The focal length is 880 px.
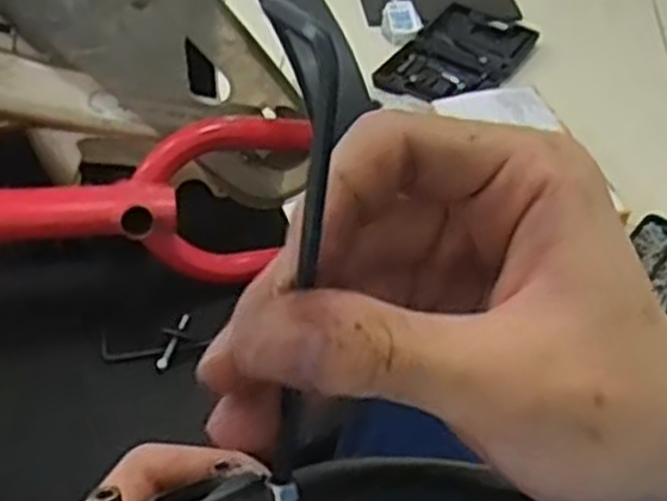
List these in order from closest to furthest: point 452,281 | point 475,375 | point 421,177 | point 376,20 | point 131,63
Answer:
point 475,375, point 421,177, point 452,281, point 131,63, point 376,20

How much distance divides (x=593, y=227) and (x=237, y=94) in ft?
1.90

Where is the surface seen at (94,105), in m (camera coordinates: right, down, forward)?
(-0.187, -0.114, 0.703)

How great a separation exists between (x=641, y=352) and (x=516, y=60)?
1.66 meters

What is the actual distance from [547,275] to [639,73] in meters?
1.67

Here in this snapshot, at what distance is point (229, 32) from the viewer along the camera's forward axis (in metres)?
0.75

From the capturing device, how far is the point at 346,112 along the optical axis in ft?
2.01

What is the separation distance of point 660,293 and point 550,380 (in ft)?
4.15

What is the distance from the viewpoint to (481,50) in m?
1.75

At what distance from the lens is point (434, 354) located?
17.5 centimetres

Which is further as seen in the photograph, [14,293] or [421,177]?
[14,293]

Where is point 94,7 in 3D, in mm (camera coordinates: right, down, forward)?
(-191, -195, 723)

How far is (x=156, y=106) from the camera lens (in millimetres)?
709

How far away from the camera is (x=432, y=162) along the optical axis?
0.639 feet

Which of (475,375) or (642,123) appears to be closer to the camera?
(475,375)

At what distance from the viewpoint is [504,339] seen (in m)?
0.18

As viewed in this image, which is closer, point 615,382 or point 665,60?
point 615,382

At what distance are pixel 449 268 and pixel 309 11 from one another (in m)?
0.48

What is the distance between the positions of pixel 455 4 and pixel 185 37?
1.18 metres

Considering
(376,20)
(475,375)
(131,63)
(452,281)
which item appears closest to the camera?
(475,375)

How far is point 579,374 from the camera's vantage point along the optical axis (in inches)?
7.23

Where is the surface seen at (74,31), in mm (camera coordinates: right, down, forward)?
(-198, -168, 691)

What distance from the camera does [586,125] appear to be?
5.542 ft
